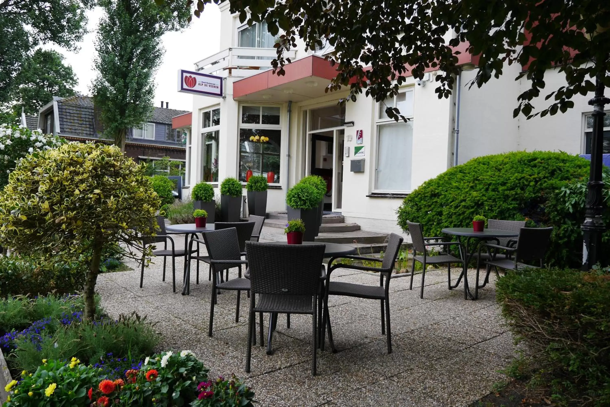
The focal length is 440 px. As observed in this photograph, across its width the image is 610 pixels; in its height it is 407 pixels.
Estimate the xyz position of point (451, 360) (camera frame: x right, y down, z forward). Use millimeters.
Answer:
(1073, 1152, 3219)

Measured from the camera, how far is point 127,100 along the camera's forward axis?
60.4 feet

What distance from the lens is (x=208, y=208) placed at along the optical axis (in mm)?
11039

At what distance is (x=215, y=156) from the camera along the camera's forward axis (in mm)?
13922

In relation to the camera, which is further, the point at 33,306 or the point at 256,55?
the point at 256,55

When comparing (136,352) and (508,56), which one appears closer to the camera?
(136,352)

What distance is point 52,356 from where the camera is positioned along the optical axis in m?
2.72

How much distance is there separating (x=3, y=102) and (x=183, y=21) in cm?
1151

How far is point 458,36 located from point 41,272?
4637 mm

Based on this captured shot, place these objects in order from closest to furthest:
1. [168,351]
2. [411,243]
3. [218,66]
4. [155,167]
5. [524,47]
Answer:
1. [168,351]
2. [524,47]
3. [411,243]
4. [218,66]
5. [155,167]

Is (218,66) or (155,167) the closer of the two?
(218,66)

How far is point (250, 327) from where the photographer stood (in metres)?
2.97

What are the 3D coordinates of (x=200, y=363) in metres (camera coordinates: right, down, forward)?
(-0.57, 0.87, 2.39)

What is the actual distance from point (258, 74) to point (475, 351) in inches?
384

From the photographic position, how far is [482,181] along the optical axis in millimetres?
7066

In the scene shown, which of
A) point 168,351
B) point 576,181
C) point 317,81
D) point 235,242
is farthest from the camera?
point 317,81

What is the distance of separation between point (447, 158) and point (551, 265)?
325 centimetres

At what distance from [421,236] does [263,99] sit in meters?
8.70

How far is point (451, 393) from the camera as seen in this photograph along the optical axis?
2.69m

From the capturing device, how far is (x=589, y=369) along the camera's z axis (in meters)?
2.26

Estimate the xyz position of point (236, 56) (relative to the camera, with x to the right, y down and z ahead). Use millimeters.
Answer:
(-1964, -4249, 12656)

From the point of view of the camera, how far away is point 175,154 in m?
30.0

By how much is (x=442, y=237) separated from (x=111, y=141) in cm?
2012
